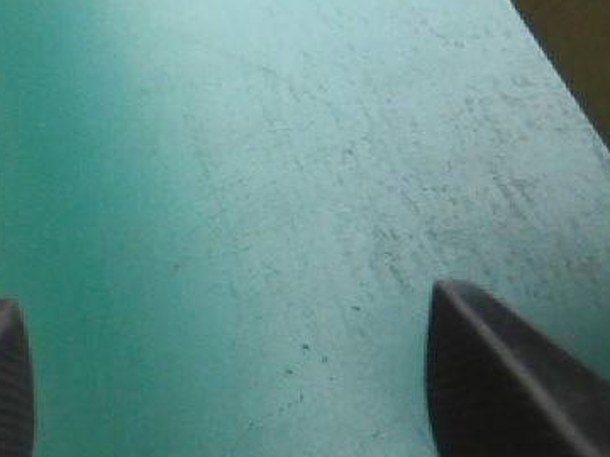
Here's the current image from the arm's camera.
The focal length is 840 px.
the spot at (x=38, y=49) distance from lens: 0.520 m
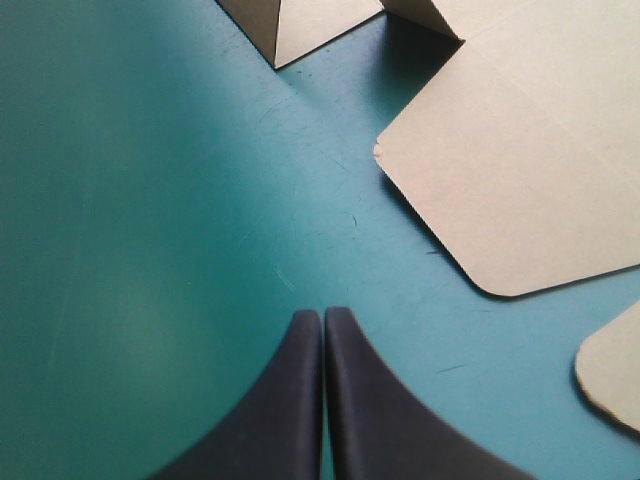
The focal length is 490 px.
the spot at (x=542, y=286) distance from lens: 0.247 m
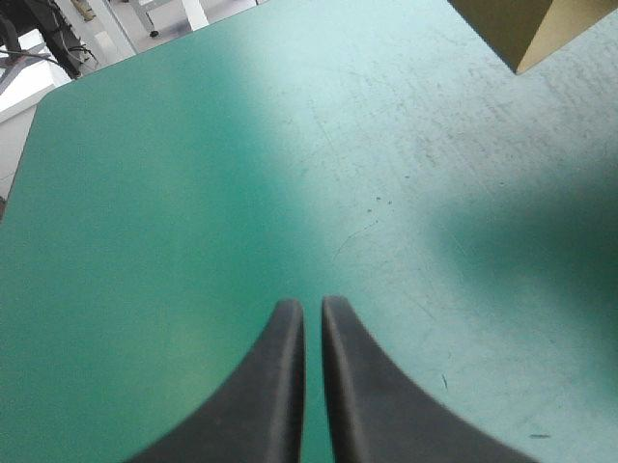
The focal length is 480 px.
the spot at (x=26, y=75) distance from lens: 1.253 m
